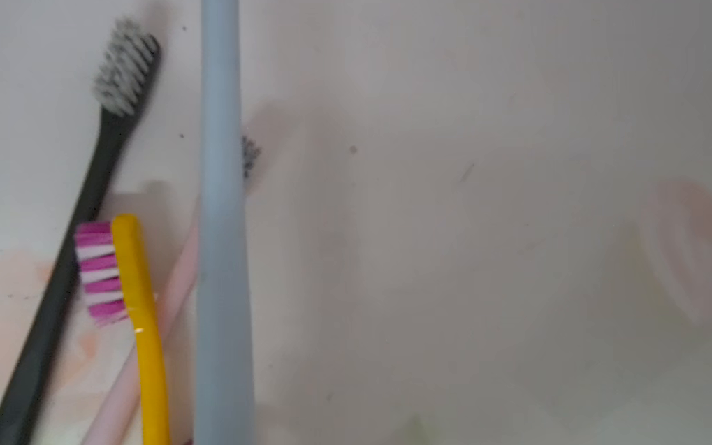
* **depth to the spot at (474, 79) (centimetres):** 14
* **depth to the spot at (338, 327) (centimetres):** 13
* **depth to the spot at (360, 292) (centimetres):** 13
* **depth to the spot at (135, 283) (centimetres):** 11
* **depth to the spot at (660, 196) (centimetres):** 15
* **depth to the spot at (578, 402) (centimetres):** 14
